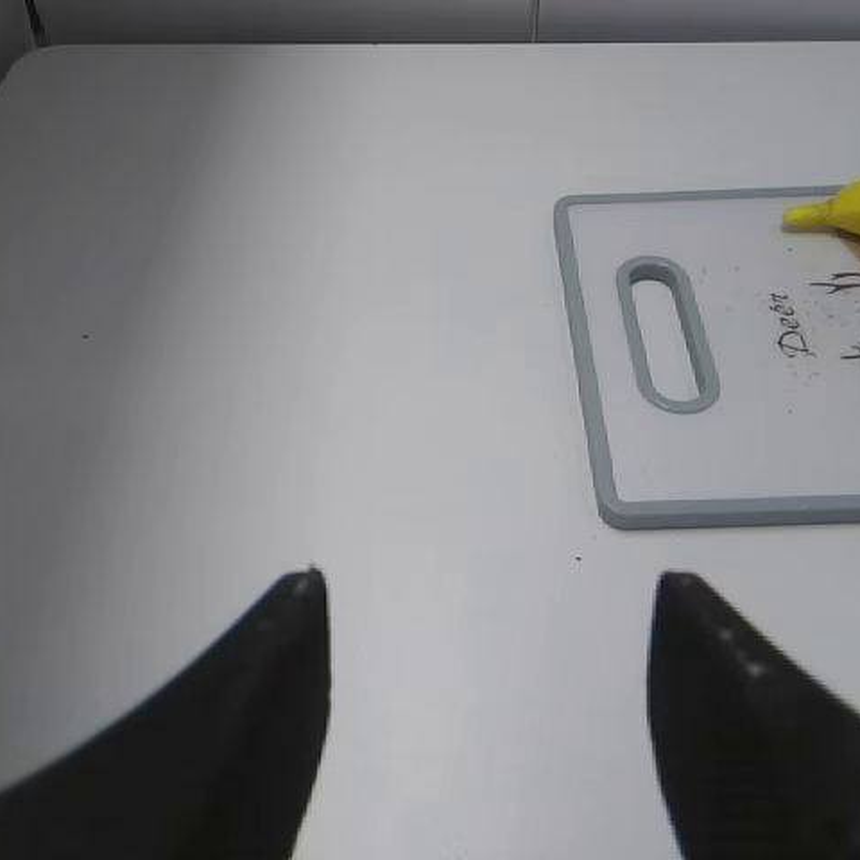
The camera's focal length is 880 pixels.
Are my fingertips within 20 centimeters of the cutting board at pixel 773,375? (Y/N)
N
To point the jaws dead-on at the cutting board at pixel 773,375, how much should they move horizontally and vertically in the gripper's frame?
right by 14.6 centimeters and down by 6.8 centimeters
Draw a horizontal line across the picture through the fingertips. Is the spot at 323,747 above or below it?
below
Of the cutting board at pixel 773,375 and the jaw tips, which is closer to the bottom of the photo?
the jaw tips
